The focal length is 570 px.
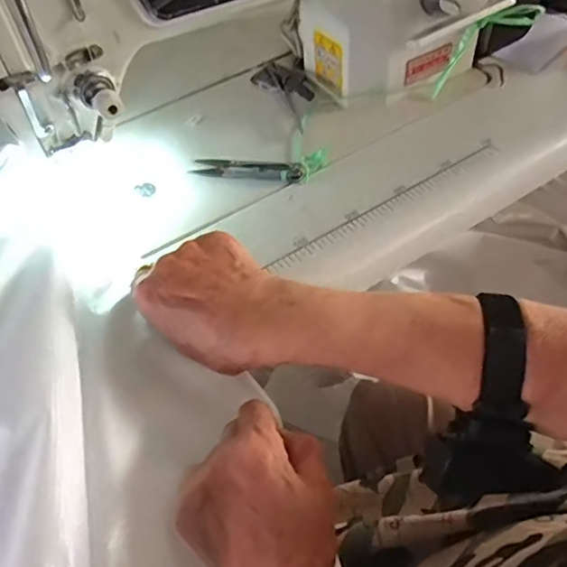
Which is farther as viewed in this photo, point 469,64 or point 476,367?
point 469,64

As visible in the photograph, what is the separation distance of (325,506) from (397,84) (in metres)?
0.378

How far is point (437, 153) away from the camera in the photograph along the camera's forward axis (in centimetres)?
48.4

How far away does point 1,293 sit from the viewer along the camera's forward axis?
0.376 m

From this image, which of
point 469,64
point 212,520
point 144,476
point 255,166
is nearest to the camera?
point 212,520

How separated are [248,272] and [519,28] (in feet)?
1.200

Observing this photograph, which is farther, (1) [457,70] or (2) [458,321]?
(1) [457,70]

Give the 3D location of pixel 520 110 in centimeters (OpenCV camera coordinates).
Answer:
(21.5, -15.7, 51.3)

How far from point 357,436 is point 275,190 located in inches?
11.84

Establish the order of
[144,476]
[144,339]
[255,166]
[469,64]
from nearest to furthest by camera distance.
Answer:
[144,476] < [144,339] < [255,166] < [469,64]

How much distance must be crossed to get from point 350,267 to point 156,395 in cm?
17.1

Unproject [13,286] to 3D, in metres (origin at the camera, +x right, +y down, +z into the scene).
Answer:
(-0.182, 0.002, 0.380)

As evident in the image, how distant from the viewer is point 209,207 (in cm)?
47.3

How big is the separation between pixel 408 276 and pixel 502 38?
0.319 m

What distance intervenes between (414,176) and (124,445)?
310mm

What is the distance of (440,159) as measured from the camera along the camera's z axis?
0.481 meters

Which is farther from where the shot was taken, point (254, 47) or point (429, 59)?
point (254, 47)

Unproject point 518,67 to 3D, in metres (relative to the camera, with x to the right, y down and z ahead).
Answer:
(0.225, -0.206, 0.541)

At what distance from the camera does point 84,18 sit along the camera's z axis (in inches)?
13.72

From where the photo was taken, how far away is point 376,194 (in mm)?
461

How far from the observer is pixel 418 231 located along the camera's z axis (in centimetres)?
45.0

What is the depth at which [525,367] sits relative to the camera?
1.002 ft

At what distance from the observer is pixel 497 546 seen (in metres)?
0.387
